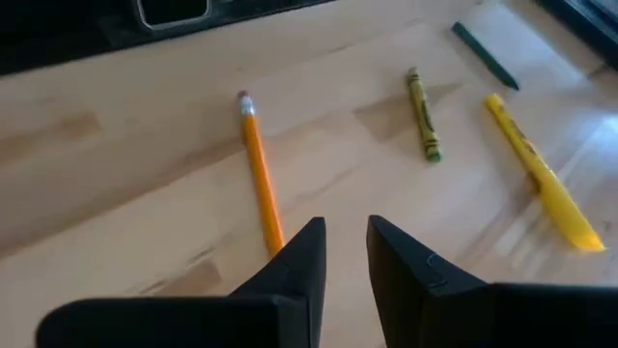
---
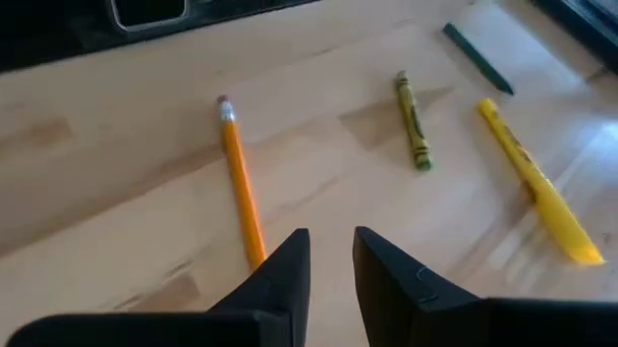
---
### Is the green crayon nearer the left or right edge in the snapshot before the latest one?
right

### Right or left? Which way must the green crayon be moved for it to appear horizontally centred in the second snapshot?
left

